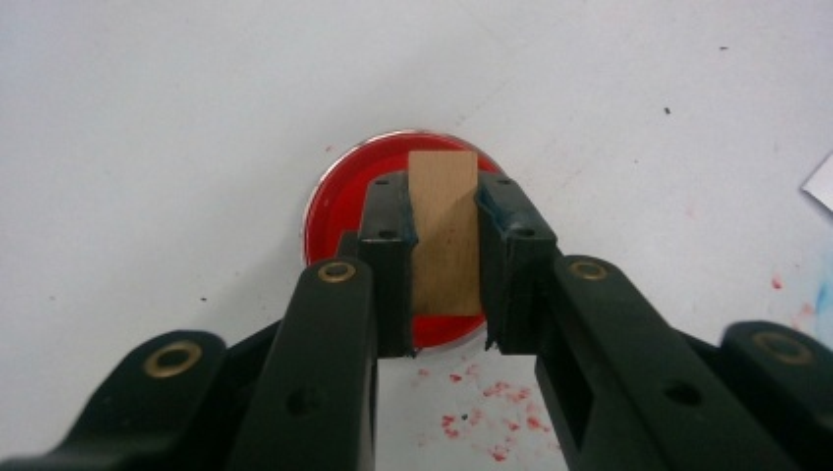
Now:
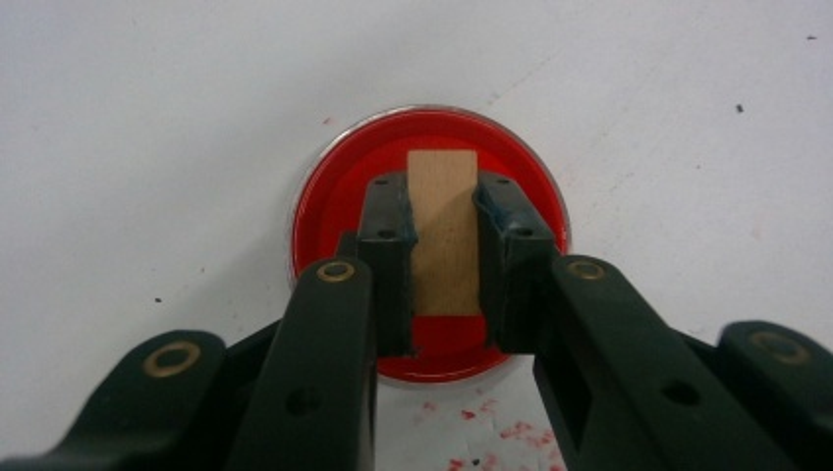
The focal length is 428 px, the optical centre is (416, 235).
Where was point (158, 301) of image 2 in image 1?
[203, 300]
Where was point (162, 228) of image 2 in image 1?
[204, 242]
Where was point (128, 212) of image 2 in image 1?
[178, 232]
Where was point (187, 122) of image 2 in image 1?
[220, 158]
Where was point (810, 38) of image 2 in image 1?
[722, 48]
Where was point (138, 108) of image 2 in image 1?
[182, 151]
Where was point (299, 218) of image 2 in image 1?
[309, 225]
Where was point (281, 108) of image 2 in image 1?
[292, 142]
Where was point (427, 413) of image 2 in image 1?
[421, 378]
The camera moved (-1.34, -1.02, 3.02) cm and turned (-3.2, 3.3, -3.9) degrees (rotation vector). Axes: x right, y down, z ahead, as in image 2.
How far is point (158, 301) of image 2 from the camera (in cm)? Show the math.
Same point in image 1: (203, 300)
Lens distortion: small
With the camera's turn undone = (203, 300) rotated by (3.2, -3.3, 3.9) degrees = (169, 262)
Disparity in y = 262 - 301 = -39 px
Pixels from centre = 262 - 235 = 27 px
Depth = (focal length × move down - pixels from centre × move ahead) / disparity = (428 × (-1.02) - 27 × 3.02) / (-39) = (-436.56 - 81.54) / (-39) = -518.1 / (-39) = 13.3 cm
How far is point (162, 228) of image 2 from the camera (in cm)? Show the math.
Same point in image 1: (204, 242)
Lens distortion: small
With the camera's turn undone = (204, 242) rotated by (3.2, -3.3, 3.9) degrees = (173, 202)
Disparity in y = 202 - 228 = -26 px
Pixels from centre = 202 - 235 = -33 px
Depth = (focal length × move down - pixels from centre × move ahead) / disparity = (428 × (-1.02) - (-33) × 3.02) / (-26) = (-436.56 - (-99.66)) / (-26) = -336.9 / (-26) = 13.0 cm
